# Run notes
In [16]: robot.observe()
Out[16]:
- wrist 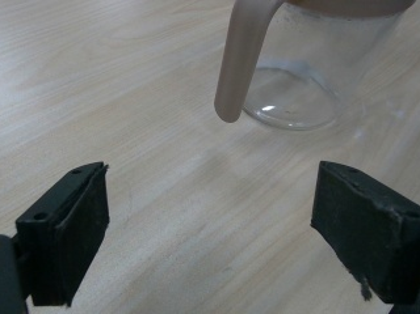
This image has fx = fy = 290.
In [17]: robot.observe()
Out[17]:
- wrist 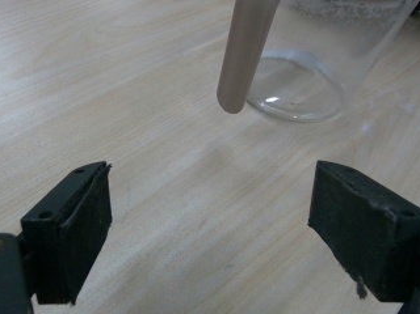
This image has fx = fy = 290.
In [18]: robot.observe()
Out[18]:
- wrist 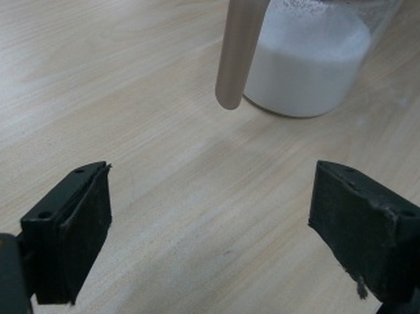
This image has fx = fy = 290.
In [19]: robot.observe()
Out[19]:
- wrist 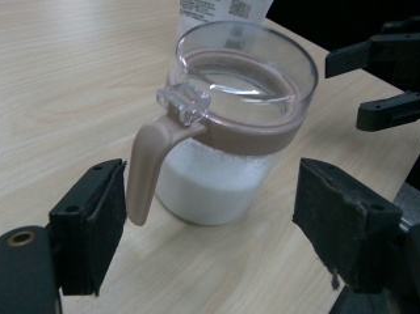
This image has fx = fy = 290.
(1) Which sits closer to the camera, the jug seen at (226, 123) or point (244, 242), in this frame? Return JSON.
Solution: {"answer": "jug seen at (226, 123)"}
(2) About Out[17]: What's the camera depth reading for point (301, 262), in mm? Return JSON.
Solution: {"answer_mm": 134}
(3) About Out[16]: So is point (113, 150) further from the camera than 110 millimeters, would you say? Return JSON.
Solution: {"answer": true}
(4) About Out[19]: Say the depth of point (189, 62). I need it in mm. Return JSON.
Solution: {"answer_mm": 159}
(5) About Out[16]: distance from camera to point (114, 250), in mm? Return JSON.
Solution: {"answer_mm": 133}
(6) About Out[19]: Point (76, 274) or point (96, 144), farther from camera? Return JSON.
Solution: {"answer": "point (96, 144)"}
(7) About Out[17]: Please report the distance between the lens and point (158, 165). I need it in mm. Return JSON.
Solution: {"answer_mm": 156}
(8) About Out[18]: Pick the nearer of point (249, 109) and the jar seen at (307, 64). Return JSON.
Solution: {"answer": "jar seen at (307, 64)"}
